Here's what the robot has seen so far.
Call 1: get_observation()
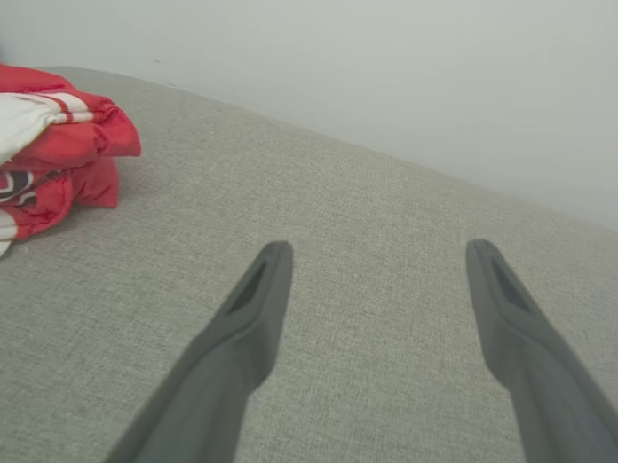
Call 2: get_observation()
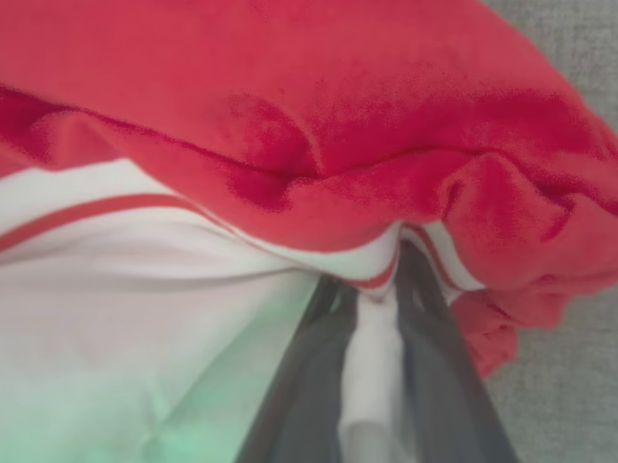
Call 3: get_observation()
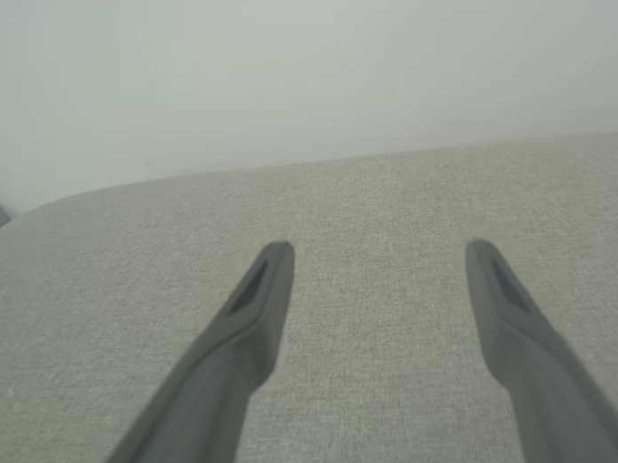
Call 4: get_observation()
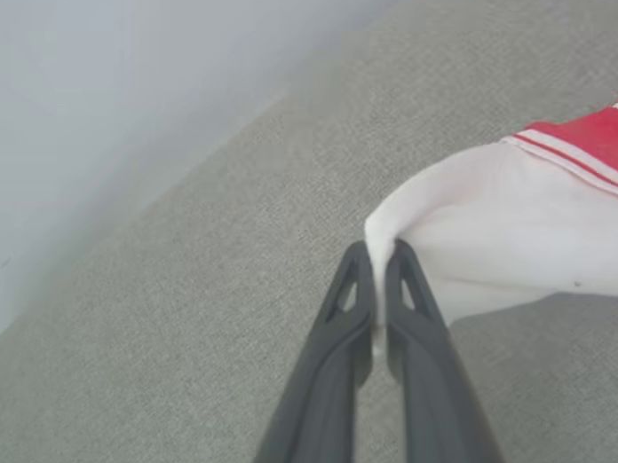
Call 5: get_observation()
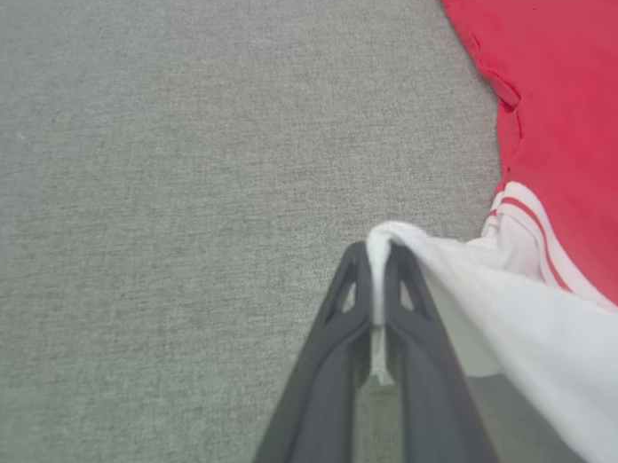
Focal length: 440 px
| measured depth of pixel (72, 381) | 0.162 m |
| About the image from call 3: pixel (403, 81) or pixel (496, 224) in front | Pixel (496, 224) |
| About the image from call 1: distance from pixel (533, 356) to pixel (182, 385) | 0.057 m |
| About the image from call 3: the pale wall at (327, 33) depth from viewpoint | 0.537 m |
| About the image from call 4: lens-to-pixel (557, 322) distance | 0.196 m |
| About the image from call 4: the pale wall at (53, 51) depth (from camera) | 0.402 m |
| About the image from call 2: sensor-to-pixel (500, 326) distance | 0.096 m |
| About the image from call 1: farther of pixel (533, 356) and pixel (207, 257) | Pixel (207, 257) |
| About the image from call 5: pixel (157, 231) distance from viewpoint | 0.187 m |
